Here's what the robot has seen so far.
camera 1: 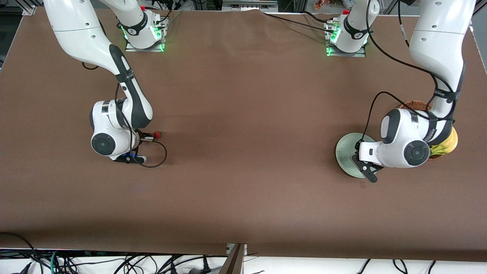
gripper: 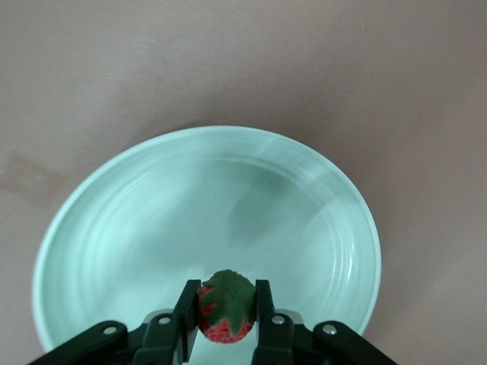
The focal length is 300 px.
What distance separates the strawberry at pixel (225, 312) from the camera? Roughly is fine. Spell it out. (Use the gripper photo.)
thirteen centimetres
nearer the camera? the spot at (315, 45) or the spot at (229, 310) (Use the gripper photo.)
the spot at (229, 310)
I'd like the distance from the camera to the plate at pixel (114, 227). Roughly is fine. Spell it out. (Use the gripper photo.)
seventeen centimetres
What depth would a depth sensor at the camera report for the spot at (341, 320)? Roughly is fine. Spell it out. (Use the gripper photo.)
twenty centimetres
